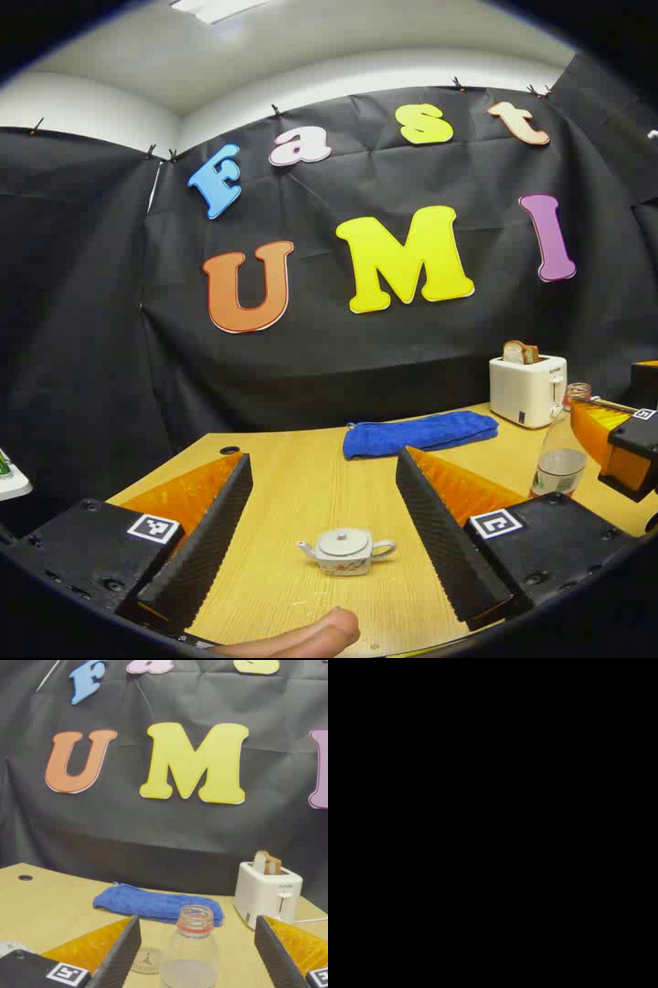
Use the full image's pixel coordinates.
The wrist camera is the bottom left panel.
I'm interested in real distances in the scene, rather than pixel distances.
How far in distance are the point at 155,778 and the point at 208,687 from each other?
0.474 m

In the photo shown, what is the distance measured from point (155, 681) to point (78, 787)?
0.604 meters

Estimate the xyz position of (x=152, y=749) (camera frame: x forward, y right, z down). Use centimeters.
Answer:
(80.4, -4.9, -30.8)

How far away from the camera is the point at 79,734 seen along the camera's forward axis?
94.8 centimetres

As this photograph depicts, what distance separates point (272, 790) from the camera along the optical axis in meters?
0.653

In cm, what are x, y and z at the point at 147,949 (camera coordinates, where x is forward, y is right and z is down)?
(39.9, -4.4, 28.3)

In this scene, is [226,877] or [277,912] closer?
[277,912]

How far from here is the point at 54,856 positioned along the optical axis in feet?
3.018

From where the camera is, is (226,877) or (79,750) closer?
(226,877)

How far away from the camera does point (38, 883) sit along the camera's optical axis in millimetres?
699

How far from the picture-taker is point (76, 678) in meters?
1.015

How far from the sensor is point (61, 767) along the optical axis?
939 mm

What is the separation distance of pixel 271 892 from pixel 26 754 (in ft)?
4.084

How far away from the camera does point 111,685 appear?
0.931 m

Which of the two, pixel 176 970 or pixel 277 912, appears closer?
pixel 176 970

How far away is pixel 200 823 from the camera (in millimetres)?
730

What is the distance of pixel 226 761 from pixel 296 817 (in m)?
0.304
